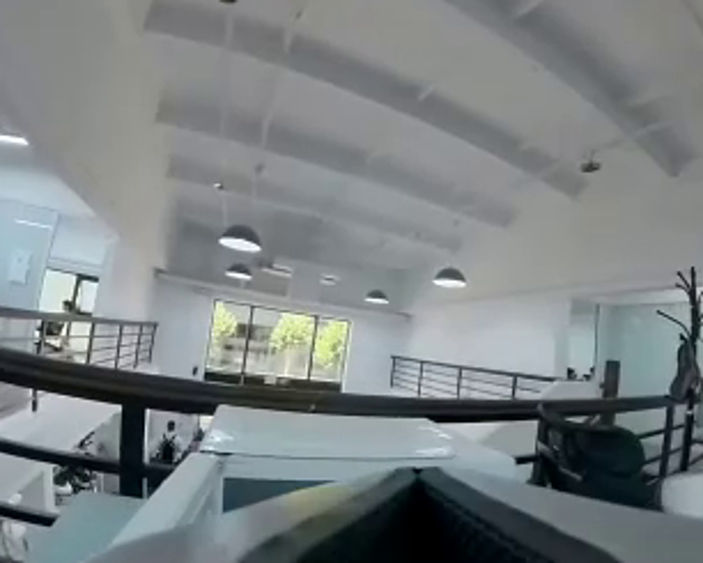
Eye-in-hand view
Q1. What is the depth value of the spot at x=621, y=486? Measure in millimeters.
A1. 583

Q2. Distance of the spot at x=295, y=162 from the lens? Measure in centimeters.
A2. 468

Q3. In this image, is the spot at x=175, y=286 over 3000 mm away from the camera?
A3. Yep.

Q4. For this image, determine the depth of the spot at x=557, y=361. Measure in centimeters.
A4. 419

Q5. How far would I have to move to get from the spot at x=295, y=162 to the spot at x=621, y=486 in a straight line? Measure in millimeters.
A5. 4813

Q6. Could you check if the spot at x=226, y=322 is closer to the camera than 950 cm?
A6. Yep.

